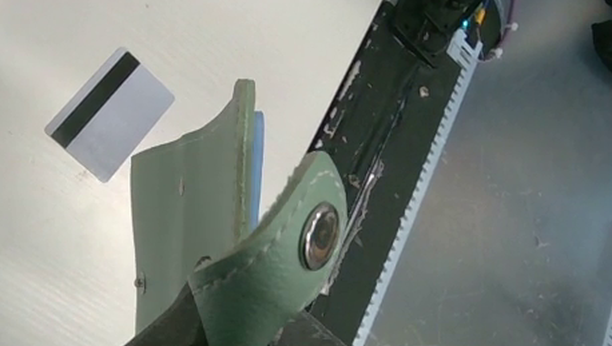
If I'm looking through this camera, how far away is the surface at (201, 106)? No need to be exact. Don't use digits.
Forty-four centimetres
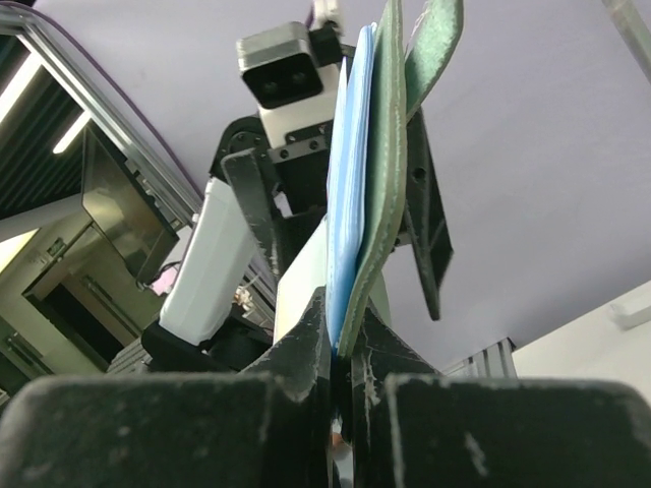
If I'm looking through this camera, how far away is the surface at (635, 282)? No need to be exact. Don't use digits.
Sixty-five centimetres
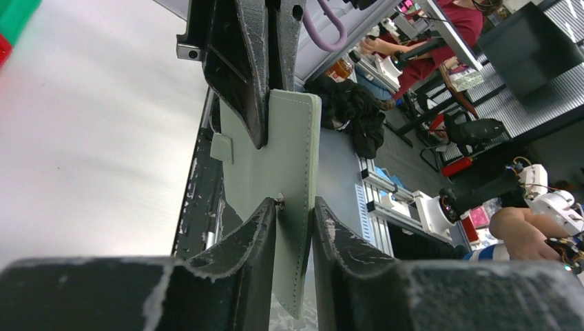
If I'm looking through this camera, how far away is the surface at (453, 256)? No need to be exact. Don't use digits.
One hundred three centimetres
